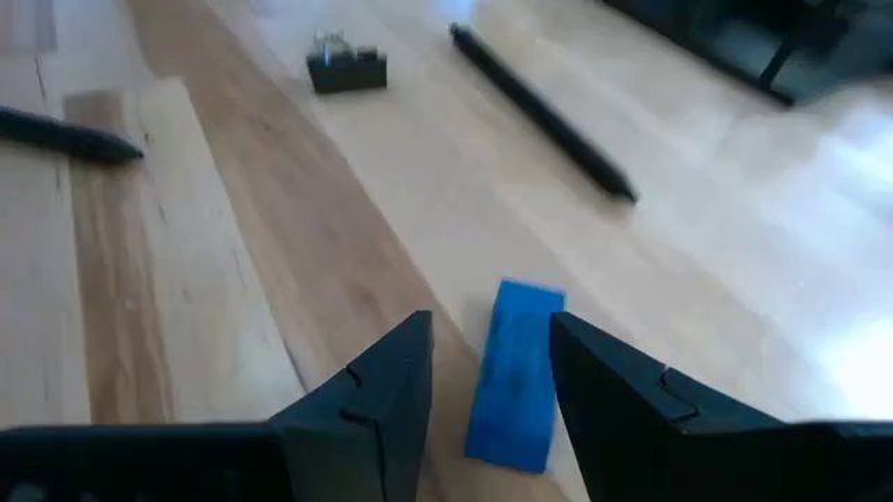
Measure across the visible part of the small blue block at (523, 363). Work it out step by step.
Physical span ≈ 4.9 cm
Edges: (503, 467), (539, 286)
Span in the image = √((539 - 503)² + (467 - 286)²) = 185 px
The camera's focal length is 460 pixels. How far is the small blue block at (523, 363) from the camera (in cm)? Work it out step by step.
Distance from the camera = focal length × physical span / span in the image = 460 × 4.9 / 185 = 12.2 cm
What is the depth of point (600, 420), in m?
0.078
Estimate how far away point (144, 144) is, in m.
0.167
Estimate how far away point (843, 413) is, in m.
0.122
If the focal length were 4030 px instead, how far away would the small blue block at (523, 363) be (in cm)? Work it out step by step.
Distance from the camera = focal length × physical span / span in the image = 4030 × 4.9 / 185 = 106.7 cm
